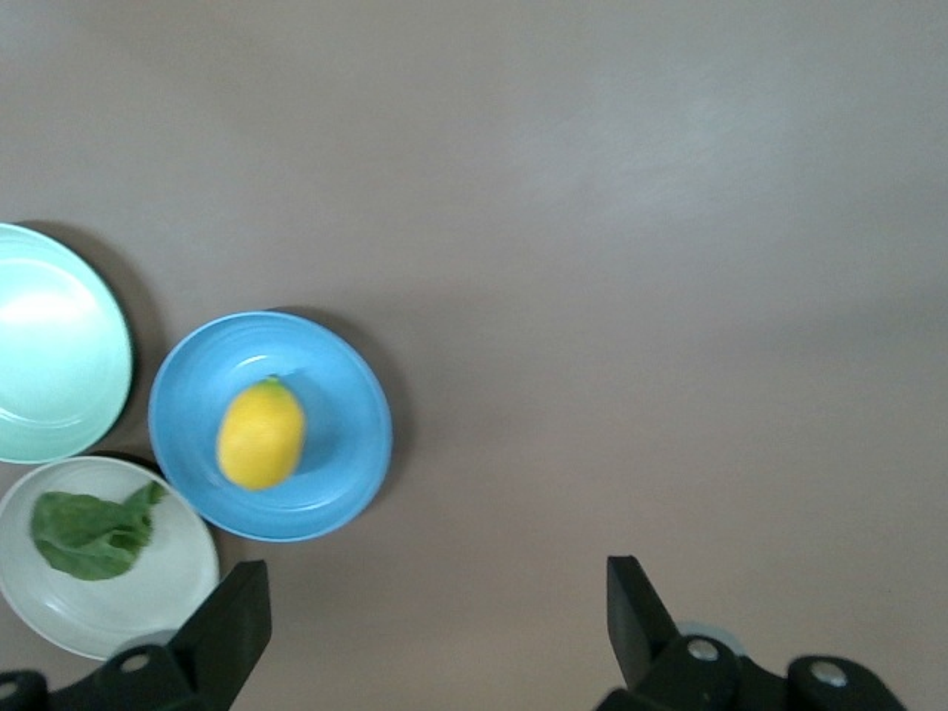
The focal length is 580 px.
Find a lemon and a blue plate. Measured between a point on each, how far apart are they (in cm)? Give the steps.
Lemon: at (259, 433), depth ≈ 43.1 cm
Blue plate: at (339, 394), depth ≈ 47.2 cm
Gap in the image plane ≈ 5.7 cm
Depth gap = 47.2 - 43.1 = 4.1 cm
Distance = √(gap in the image plane² + depth gap²) = √(5.7² + 4.1²) = 7.0 cm
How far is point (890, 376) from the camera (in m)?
0.461
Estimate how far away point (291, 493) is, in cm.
49.4
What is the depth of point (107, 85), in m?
0.440
